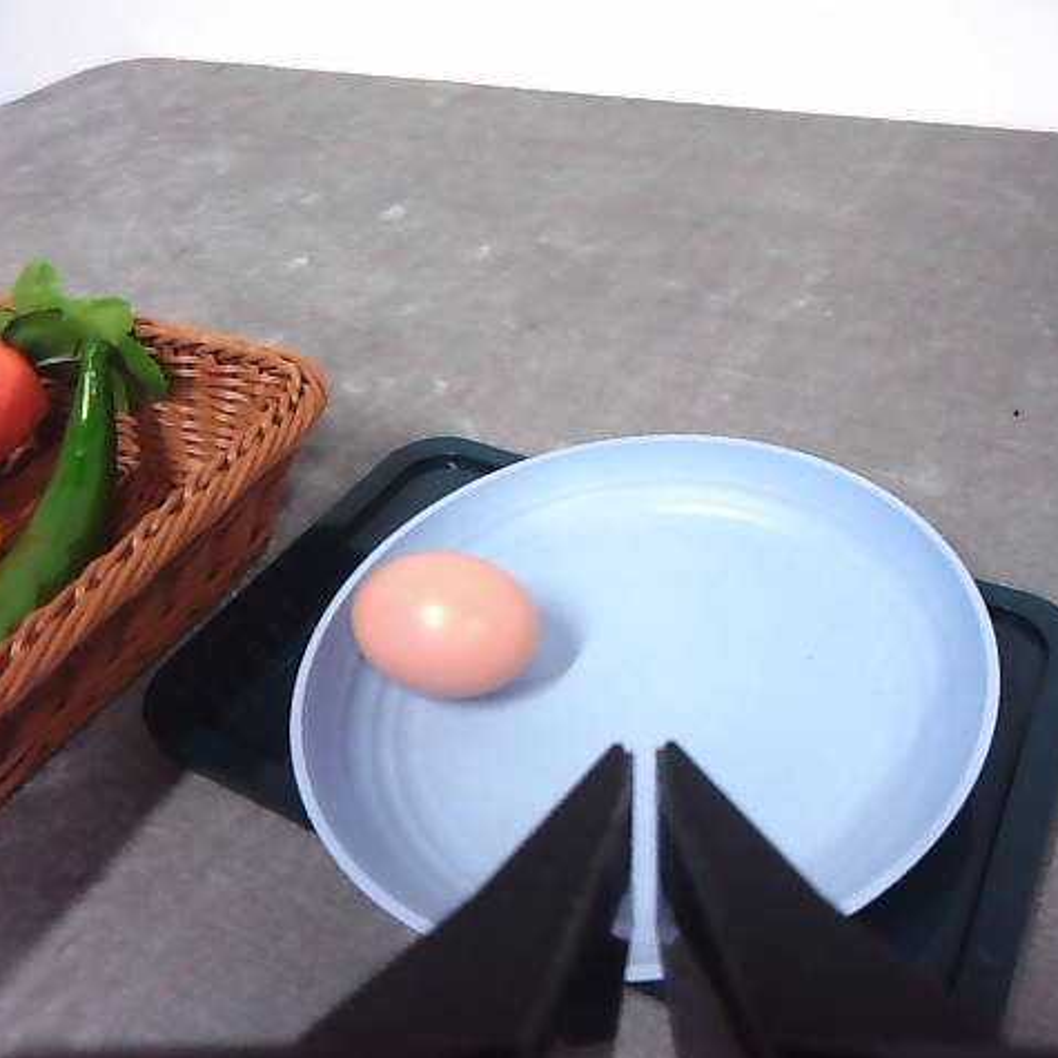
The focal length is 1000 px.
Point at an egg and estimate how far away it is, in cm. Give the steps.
Location: (446, 622)
Edge pixels: (353, 625), (540, 625)
Size in pixels = 540 - 353 = 187 px
Actual size ≈ 5.5 cm
Distance from the camera = focal length × actual size / size in pixels = 1000 × 5.5 / 187 = 29.4 cm
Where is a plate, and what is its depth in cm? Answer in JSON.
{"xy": [747, 602], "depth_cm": 32.9}
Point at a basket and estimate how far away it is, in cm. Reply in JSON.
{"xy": [94, 655], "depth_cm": 30.5}
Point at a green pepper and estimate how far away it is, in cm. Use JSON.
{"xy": [65, 533], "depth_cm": 35.1}
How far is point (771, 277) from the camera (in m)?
0.500
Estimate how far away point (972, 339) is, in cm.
44.7
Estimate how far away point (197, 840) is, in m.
0.293
